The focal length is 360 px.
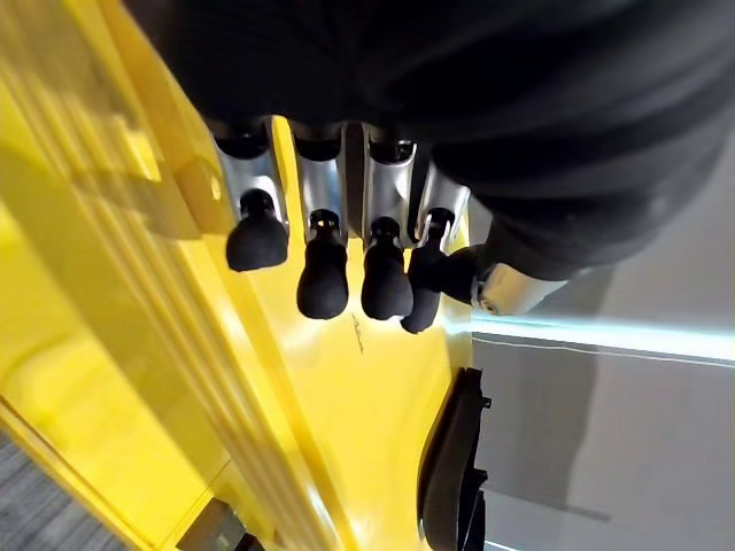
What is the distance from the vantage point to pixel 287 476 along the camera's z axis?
10.00 inches

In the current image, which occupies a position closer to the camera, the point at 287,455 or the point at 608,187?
the point at 608,187

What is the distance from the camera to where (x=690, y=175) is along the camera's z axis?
0.061 metres

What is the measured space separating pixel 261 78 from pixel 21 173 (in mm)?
553

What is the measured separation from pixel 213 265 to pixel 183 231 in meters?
0.021

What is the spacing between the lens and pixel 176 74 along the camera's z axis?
0.256 feet

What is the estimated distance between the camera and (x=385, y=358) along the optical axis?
31.1cm

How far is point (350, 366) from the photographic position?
0.267 metres

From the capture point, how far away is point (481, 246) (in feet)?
0.391

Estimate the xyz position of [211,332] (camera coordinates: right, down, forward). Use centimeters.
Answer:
(-8.9, 2.0, 19.7)

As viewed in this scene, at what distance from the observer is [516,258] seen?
9.8cm

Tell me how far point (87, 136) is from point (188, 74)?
0.396 feet

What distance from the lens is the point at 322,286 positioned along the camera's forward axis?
12.0cm

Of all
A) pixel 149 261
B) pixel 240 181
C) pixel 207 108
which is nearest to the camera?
pixel 207 108

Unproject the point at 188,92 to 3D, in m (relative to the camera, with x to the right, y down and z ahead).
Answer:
(-0.043, -0.047, 0.084)

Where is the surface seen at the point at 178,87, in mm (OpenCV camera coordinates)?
(-81, -86, 149)

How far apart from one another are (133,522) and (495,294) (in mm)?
746

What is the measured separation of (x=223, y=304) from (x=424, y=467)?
0.347 m

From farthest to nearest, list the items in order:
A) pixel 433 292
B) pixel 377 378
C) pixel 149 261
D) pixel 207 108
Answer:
pixel 377 378
pixel 149 261
pixel 433 292
pixel 207 108

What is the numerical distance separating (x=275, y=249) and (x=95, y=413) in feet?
1.926

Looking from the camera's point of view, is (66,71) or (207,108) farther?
(66,71)

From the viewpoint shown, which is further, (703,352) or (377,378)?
(703,352)

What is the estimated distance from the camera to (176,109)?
0.149 metres
